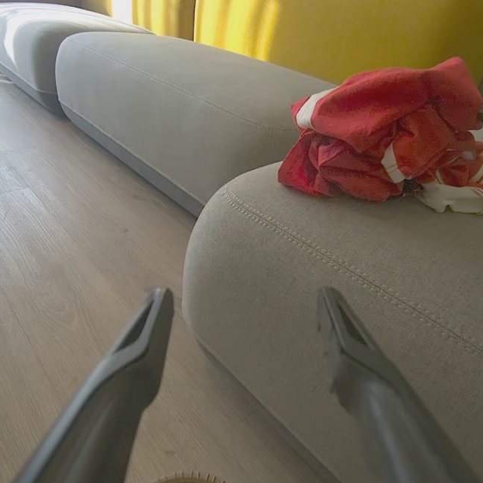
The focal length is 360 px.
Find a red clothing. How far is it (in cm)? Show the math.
Pixel: (383, 125)
Opposite edges: (293, 118), (470, 134)
Size in the image = √((470 - 293)² + (134 - 118)²) = 178 px
True size ≈ 19.0 cm
Distance from the camera = focal length · true size / size in the image = 360 · 19.0 / 178 = 38.4 cm
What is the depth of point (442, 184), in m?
0.40
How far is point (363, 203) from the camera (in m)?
0.41
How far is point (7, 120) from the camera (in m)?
1.48
